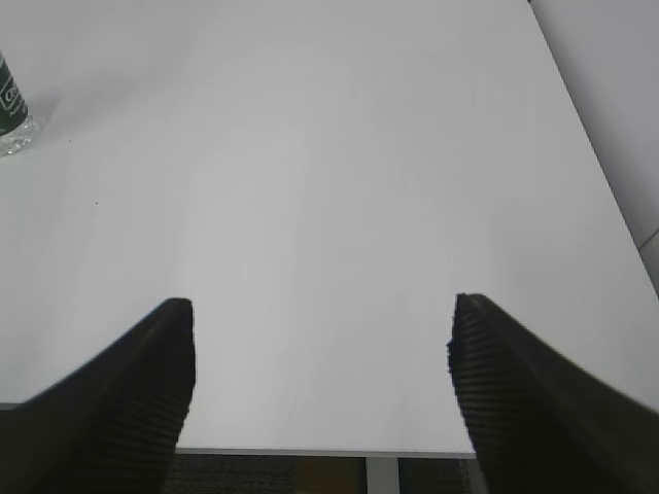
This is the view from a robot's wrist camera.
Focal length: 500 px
Prompt: Say how far the tool tip is from the bottle at (x=9, y=112). [cm] Reply in plain English.
Response: Distance is 41.5 centimeters.

